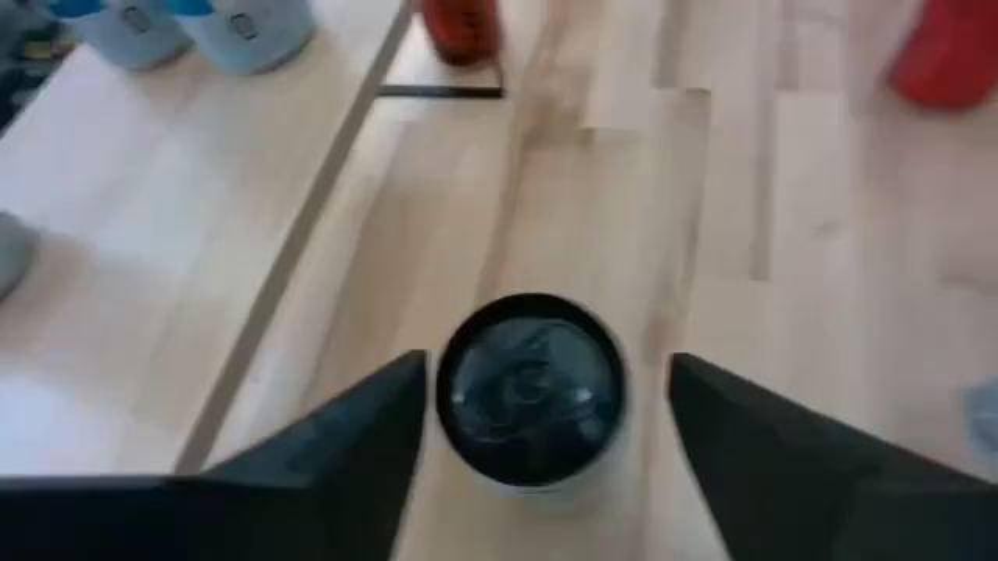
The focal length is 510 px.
(1) How wide should I open the fingers to get around the black lid at [532, 365]? Report lengths in cm. No need to be exact.
Solution: 5 cm.
(2) What depth does the camera see the black lid at [532, 365] at? Report lengths in cm. No need to be exact.
Solution: 14 cm.
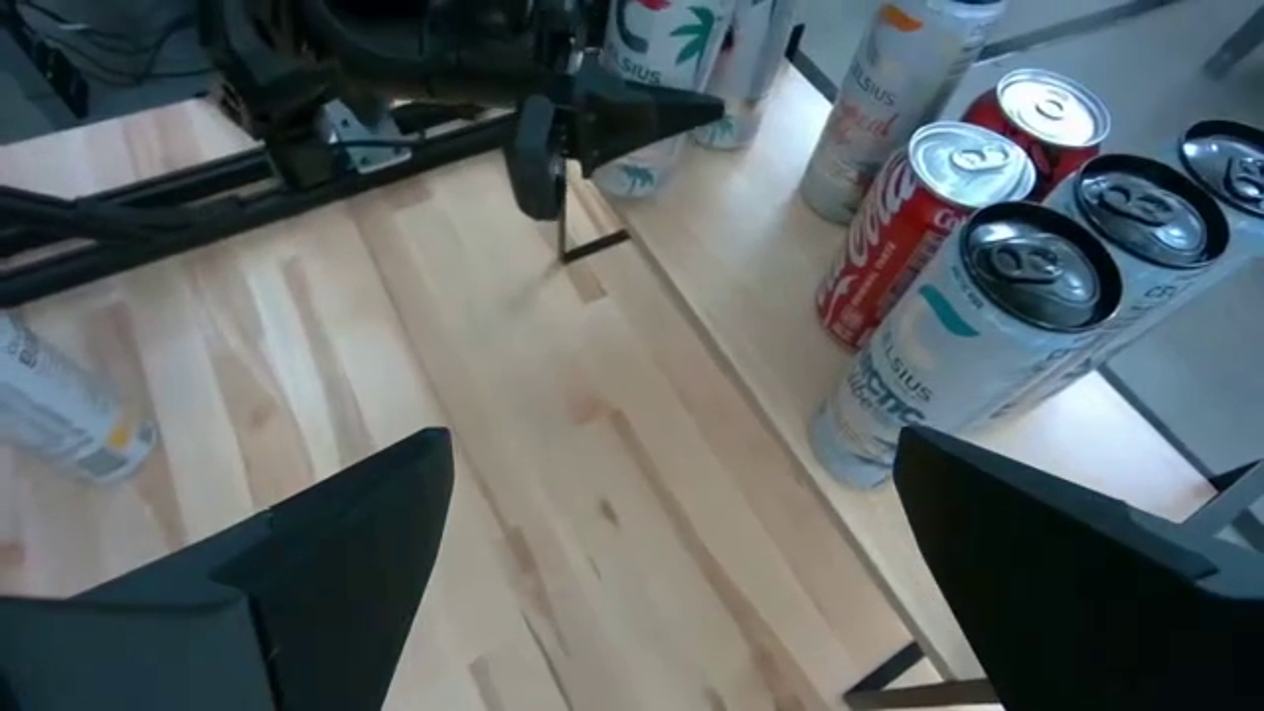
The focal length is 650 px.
(3) How wide should I open the fingers to get around the black-topped can at [1016, 293]? Report lengths in cm. No need to be exact.
Solution: 5 cm.
(4) What depth does the camera see the red Coca-Cola can at [958, 170] at? Report lengths in cm. No need to be exact.
Solution: 28 cm.
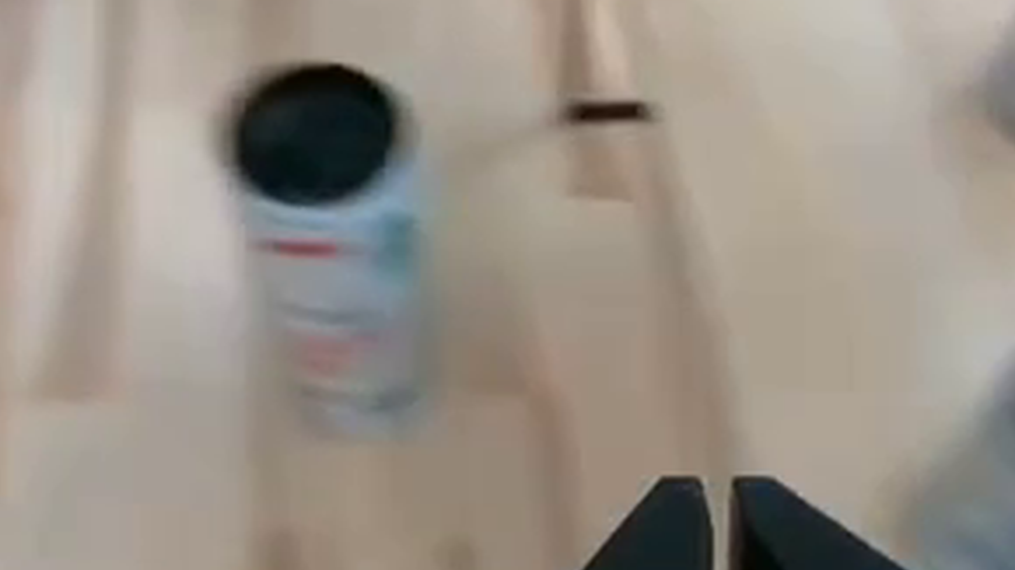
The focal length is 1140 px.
(5) How wide should I open the fingers to get around the silver-topped can at [330, 176]? Report lengths in cm. No need to be exact.
Solution: 5 cm.
(6) What depth does the camera see the silver-topped can at [330, 176] at? Report lengths in cm. No need to be exact.
Solution: 33 cm.
